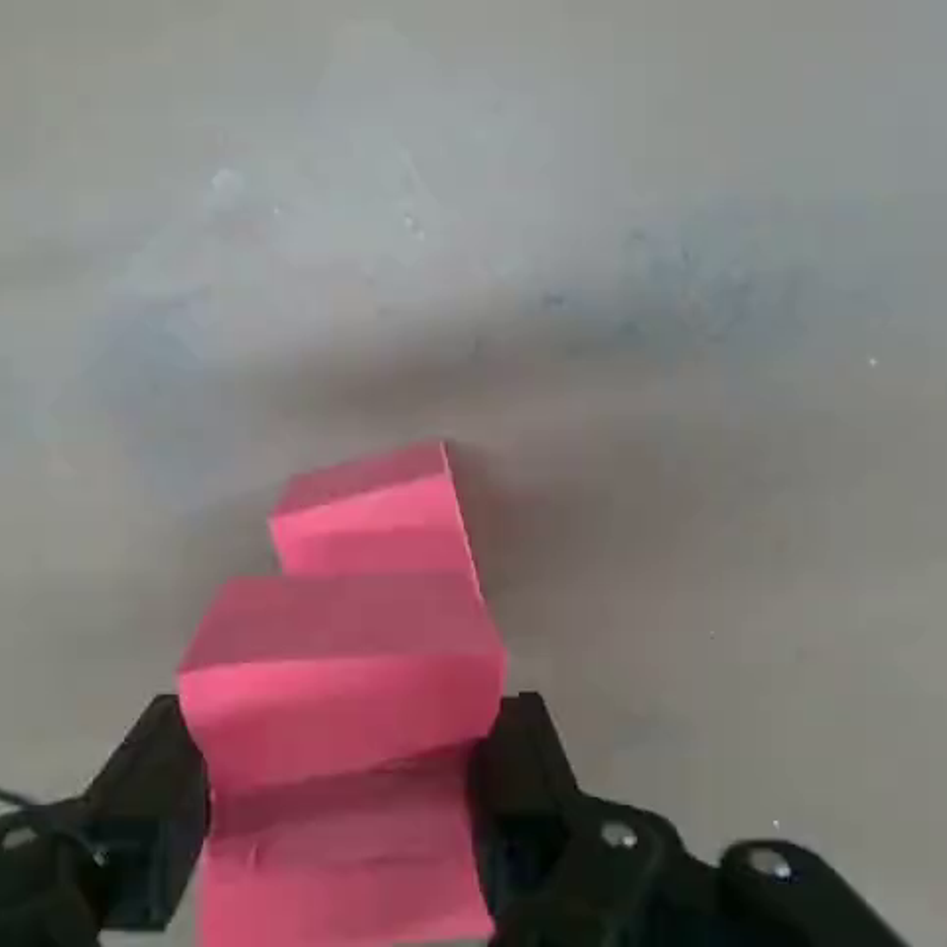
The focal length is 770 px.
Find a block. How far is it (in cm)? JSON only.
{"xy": [373, 513], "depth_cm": 24.6}
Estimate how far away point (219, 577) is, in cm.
31.8
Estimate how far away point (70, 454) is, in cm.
30.5
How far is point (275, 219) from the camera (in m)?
0.284
